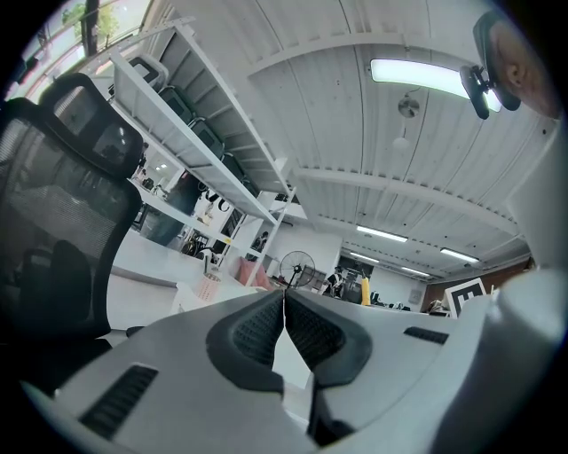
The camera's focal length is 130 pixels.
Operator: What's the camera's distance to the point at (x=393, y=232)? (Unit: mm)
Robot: 3270 mm
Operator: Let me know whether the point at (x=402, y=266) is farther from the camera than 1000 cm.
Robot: No
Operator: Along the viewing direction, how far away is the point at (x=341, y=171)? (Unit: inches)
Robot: 91.7 in
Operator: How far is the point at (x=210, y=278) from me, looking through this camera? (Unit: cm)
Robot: 50.7 cm
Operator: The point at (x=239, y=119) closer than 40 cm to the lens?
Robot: No
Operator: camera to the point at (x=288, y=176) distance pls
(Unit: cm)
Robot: 279.4 cm
